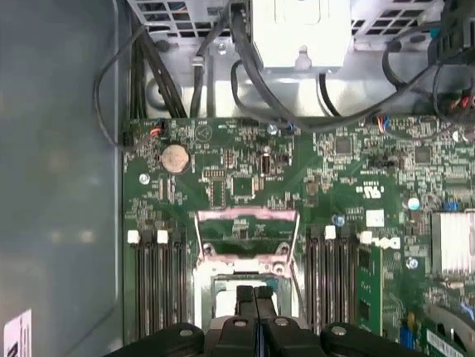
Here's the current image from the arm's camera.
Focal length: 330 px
- If you cropped inward from the left edge of this photo, which would be cut off first, the coin battery at <175, 158> or the finned metal block at <468, 241>?
- the coin battery
- Would pulling the coin battery at <175, 158> toward the finned metal block at <468, 241> mean dragging it to the right in the image?
- yes
- If the image were cropped to keep only x < width / 2, would the part of the green board at <346, 178> be cut out?
- yes
